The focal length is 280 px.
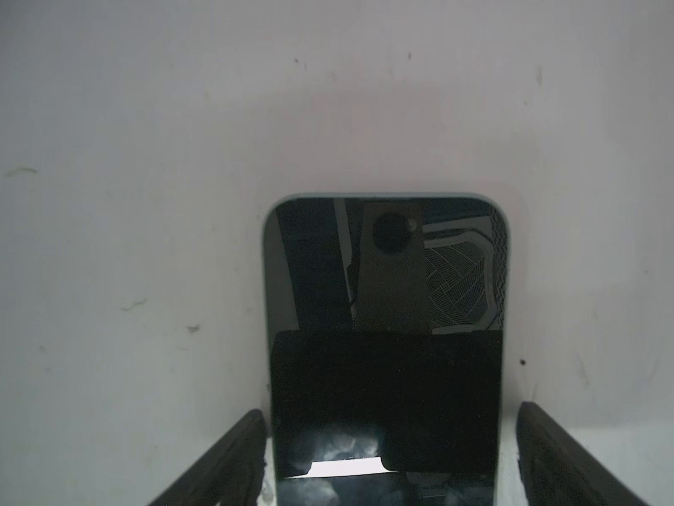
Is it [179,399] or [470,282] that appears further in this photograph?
[179,399]

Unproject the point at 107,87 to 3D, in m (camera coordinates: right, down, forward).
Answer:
(-0.069, -0.047, 0.099)

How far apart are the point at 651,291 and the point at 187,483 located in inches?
5.44

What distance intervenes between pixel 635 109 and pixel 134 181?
0.16m

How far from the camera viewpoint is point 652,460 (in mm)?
79

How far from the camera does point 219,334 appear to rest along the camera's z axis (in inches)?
3.93

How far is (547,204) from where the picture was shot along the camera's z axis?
0.266ft

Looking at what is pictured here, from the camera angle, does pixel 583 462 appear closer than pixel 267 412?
Yes

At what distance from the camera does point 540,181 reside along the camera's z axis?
3.19 inches

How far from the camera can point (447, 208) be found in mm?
81

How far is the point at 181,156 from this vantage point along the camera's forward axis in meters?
0.10

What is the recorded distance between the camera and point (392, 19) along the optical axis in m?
0.09

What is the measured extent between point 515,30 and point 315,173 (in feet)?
0.23

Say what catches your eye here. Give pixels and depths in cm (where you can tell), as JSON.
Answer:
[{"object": "flat phone", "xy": [384, 262]}, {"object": "white tabletop", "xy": [122, 131], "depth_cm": 10.0}]

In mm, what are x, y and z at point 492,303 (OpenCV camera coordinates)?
(48, 14, 80)

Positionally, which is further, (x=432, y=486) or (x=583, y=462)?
(x=432, y=486)

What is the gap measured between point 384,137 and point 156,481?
0.446 feet

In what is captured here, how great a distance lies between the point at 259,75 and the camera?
92mm
